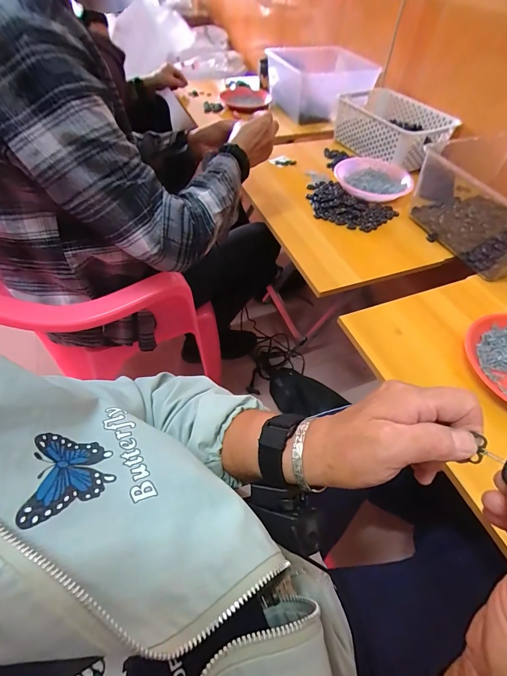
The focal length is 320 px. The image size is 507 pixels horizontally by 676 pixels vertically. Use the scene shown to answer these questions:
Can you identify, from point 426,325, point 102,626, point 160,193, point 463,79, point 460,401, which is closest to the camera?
point 102,626

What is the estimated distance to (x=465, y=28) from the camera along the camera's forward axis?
37.20 inches

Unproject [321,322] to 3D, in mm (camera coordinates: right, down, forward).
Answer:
(223, -51, 1051)

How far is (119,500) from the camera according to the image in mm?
185

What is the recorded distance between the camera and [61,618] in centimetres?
13.3

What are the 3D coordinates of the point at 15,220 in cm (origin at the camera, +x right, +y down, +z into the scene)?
(-32.5, -16.0, 43.8)

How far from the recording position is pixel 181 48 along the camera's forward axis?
148.5 cm

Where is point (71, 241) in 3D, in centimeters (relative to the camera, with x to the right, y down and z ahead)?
(-27.2, -14.5, 48.0)

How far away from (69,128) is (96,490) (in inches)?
14.71

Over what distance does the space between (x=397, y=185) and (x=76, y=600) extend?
3.113 ft

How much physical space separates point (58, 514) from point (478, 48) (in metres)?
1.513

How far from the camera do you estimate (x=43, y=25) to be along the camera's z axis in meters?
0.310

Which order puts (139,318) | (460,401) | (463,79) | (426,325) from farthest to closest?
(463,79) > (139,318) > (426,325) > (460,401)

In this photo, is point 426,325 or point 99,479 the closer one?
point 99,479

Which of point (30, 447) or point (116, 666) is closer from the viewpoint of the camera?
point (116, 666)

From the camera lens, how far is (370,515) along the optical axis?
2.686 feet

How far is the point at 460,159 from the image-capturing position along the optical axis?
2.935 feet

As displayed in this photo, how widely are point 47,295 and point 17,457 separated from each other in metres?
0.465

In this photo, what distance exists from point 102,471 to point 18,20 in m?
0.412

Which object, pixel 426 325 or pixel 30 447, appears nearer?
pixel 30 447

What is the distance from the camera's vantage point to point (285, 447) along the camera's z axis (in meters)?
0.240

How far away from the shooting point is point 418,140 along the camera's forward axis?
0.811 metres

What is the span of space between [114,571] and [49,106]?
0.420 m
